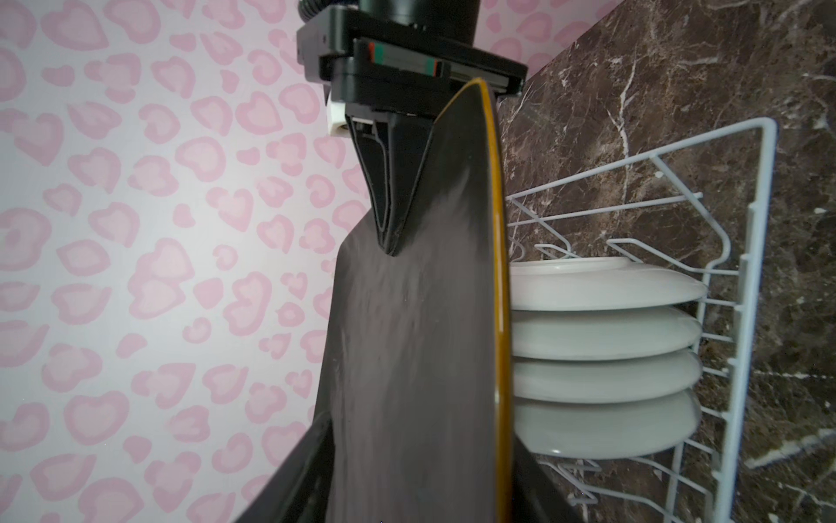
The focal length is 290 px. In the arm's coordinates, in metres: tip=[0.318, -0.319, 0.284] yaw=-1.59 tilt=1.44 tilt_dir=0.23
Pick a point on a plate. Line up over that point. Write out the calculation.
Plate: at (611, 431)
Where the gripper would land: (785, 509)
Error right in the picture ≈ -0.011 m
Error up in the picture ≈ 0.025 m
Picture right, in the arm's axes = (cos(yaw), sin(yaw)) = (cos(-1.59), sin(-1.59)) = (-0.019, -1.000)
Picture up, in the arm's axes = (-sin(yaw), cos(yaw)) = (1.000, -0.019)
Move = error right × picture right + error up × picture up = -0.011 × (-0.019, -1.000) + 0.025 × (1.000, -0.019) = (0.025, 0.011) m
New position = tip + move = (0.318, -0.319) + (0.025, 0.011) = (0.343, -0.308) m
Distance to move = √(0.025² + 0.011²) = 0.027 m
Lined up before moving (within 0.02 m)? 0.027 ≥ 0.02, so no
